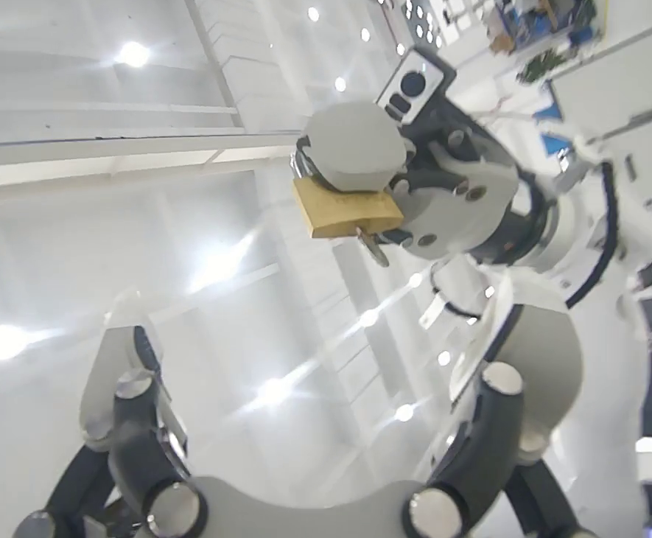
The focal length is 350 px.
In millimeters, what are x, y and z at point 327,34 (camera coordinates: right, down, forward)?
(44, -3242, 4803)

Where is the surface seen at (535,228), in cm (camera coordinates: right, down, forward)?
(12.7, -2.5, 22.2)

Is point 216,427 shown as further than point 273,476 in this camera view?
No

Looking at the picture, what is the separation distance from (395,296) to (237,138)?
2.83m

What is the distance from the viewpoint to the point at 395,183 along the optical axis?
170 millimetres

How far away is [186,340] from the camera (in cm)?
306.3

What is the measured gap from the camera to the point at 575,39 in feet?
13.82

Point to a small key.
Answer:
[372, 250]

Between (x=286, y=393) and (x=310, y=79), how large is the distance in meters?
3.92

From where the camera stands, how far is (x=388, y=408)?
4.57m

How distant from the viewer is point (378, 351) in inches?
184.09

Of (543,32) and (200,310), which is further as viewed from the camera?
(543,32)

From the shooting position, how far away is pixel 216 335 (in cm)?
328.3

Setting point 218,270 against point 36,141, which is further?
point 218,270

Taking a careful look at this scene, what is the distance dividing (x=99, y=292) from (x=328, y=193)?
10.328 feet

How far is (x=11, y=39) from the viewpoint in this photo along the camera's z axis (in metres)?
2.39

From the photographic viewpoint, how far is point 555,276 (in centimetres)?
24.7

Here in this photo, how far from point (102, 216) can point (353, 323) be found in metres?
2.97
